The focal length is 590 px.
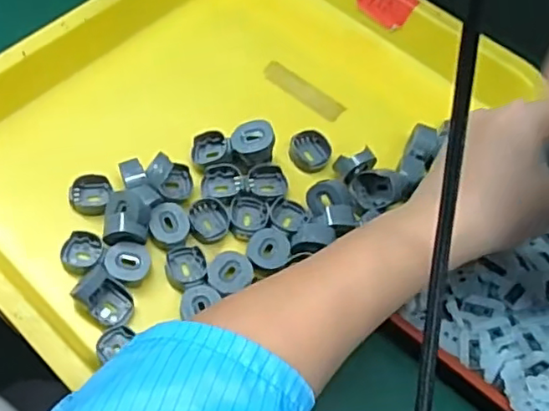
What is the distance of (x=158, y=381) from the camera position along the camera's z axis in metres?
0.24

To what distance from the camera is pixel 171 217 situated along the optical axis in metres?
0.37

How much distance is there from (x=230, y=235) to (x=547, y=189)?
17.5 cm

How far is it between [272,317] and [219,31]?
271mm

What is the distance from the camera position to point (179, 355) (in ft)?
0.82

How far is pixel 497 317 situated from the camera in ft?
1.20

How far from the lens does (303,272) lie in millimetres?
294

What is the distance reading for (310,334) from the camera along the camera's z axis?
268 millimetres

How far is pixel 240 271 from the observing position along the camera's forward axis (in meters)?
0.36

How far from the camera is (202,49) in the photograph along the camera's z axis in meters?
0.46

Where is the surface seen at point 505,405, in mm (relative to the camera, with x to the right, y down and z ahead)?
(121, 110, 347)

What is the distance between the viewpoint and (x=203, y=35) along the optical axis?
45.9 cm

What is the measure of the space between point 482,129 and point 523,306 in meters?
0.11

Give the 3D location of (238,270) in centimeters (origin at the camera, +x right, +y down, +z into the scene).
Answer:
(-2.4, 4.0, 36.3)

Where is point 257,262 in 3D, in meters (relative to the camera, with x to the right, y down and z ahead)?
(-0.013, 0.036, 0.367)

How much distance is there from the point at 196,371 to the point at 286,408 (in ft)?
0.14
